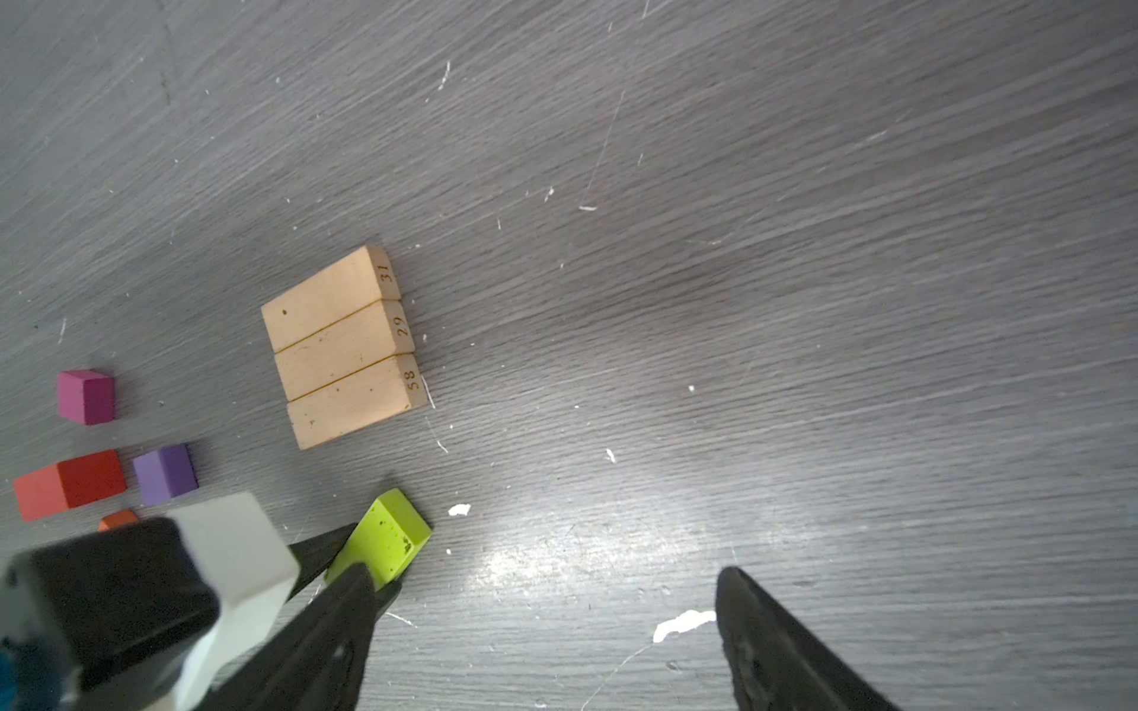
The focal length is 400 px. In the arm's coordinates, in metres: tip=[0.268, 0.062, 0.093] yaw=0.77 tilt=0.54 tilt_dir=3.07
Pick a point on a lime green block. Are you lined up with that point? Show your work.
Lime green block: pixel (385, 544)
Where the gripper would land: (613, 469)
Offset right in the image ~ -0.105 m
Offset up in the image ~ -0.041 m
Image right, in the arm's axes = (cos(yaw), sin(yaw)) = (cos(0.77), sin(0.77)) = (0.718, 0.696)
Image up, in the arm's axes = (-sin(yaw), cos(yaw)) = (-0.696, 0.718)
Move = offset right * image right + offset up * image up = -0.105 * (0.718, 0.696) + (-0.041) * (-0.696, 0.718) = (-0.047, -0.103) m
New position = tip + move = (0.268, 0.062) + (-0.047, -0.103) = (0.221, -0.041) m
Length of the move = sqrt((-0.047)**2 + (-0.103)**2) = 0.113 m
Lined up (within 0.02 m)? 0.113 >= 0.02, so no
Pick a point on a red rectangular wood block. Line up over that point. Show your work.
Red rectangular wood block: pixel (85, 480)
Where the gripper would land: (613, 469)
Offset right in the image ~ -0.345 m
Offset up in the image ~ -0.039 m
Image right, in the arm's axes = (cos(yaw), sin(yaw)) = (cos(0.77), sin(0.77)) = (0.718, 0.696)
Image up, in the arm's axes = (-sin(yaw), cos(yaw)) = (-0.696, 0.718)
Move = offset right * image right + offset up * image up = -0.345 * (0.718, 0.696) + (-0.039) * (-0.696, 0.718) = (-0.221, -0.268) m
New position = tip + move = (0.268, 0.062) + (-0.221, -0.268) = (0.047, -0.206) m
Length of the move = sqrt((-0.221)**2 + (-0.268)**2) = 0.347 m
Lined up before moving (within 0.02 m)? 0.347 >= 0.02, so no
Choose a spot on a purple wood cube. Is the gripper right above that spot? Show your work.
Purple wood cube: pixel (85, 386)
Where the gripper would land: (613, 469)
Offset right in the image ~ -0.348 m
Offset up in the image ~ 0.019 m
Image right, in the arm's axes = (cos(yaw), sin(yaw)) = (cos(0.77), sin(0.77)) = (0.718, 0.696)
Image up, in the arm's axes = (-sin(yaw), cos(yaw)) = (-0.696, 0.718)
Move = offset right * image right + offset up * image up = -0.348 * (0.718, 0.696) + 0.019 * (-0.696, 0.718) = (-0.263, -0.229) m
New position = tip + move = (0.268, 0.062) + (-0.263, -0.229) = (0.005, -0.167) m
Length of the move = sqrt((-0.263)**2 + (-0.229)**2) = 0.349 m
Lined up (within 0.02 m)? 0.349 >= 0.02, so no
